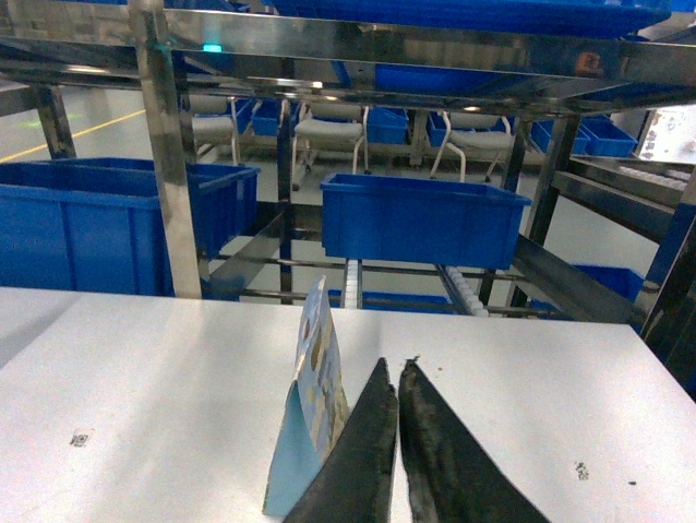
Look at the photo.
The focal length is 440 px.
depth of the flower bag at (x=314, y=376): 31.3 cm
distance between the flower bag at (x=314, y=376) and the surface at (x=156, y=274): 45.5 cm
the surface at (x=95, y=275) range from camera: 67.2 cm
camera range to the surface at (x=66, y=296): 59.2 cm
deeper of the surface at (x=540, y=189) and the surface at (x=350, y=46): the surface at (x=540, y=189)
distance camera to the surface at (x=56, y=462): 37.7 cm
